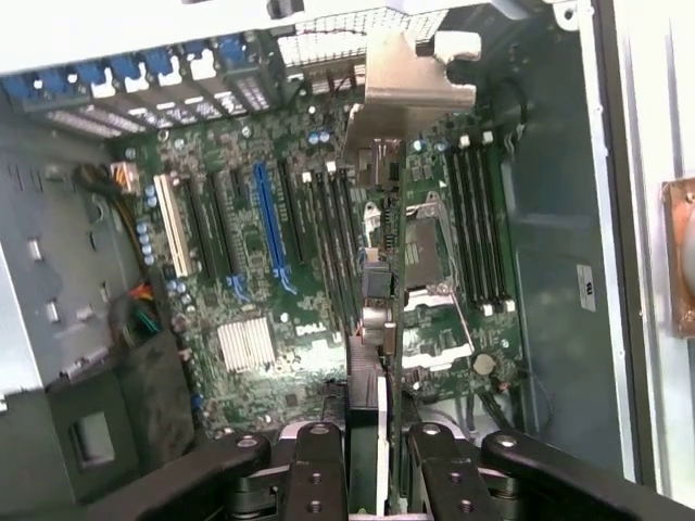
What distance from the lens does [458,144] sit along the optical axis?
14.25 inches

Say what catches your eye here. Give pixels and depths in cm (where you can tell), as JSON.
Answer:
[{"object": "gpu", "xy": [379, 314]}, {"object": "motherboard", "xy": [245, 270], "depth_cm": 37.7}]

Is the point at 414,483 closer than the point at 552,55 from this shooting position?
Yes

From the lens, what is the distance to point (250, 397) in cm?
39.2

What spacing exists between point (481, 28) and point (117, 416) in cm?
33.6

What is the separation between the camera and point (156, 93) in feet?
0.893

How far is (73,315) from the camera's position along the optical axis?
275 mm

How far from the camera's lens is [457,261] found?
38.4 cm

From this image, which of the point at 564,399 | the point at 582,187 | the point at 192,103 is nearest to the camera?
the point at 582,187

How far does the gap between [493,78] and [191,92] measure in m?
0.238

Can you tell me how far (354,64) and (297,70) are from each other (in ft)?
0.150

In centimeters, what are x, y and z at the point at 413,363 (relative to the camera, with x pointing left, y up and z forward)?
(-5.4, -7.9, 34.7)

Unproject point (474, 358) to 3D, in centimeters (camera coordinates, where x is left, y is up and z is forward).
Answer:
(-11.7, -8.6, 39.4)

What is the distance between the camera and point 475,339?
39.4 centimetres

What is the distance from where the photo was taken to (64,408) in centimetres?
24.3

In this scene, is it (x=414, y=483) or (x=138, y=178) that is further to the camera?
(x=138, y=178)

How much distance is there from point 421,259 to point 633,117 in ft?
0.795

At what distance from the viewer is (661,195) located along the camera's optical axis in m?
0.404
